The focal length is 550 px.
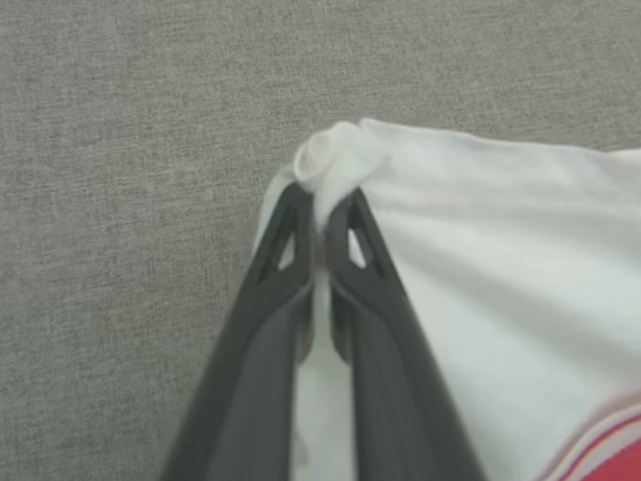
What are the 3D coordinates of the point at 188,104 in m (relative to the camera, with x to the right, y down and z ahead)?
(-0.047, -0.049, 0.191)

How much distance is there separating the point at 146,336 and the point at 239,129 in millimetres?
76

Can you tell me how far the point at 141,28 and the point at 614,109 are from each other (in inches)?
7.40

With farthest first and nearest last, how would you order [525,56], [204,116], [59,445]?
[525,56] > [204,116] > [59,445]

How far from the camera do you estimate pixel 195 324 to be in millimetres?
177

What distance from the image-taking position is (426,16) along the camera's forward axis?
0.700 ft

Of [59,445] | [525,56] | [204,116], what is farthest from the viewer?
[525,56]

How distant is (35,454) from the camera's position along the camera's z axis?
16.5cm

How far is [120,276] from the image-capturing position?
17.6 cm

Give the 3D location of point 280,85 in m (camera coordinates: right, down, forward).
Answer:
(-0.015, -0.058, 0.197)

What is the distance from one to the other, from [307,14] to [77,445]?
0.169 meters

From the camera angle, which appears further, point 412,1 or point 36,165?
point 412,1

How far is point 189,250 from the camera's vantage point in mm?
181

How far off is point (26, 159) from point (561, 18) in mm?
218

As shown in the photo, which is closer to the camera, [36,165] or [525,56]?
[36,165]

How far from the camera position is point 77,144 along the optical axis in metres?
0.183

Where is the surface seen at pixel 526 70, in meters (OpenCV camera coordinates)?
(0.083, -0.068, 0.213)

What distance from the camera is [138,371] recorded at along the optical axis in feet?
0.564

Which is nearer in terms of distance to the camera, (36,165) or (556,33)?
(36,165)

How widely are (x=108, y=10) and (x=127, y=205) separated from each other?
0.080 m

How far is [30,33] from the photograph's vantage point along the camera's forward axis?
7.49 inches

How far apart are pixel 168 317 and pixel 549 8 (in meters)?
0.197

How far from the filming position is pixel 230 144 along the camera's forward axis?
7.47 inches
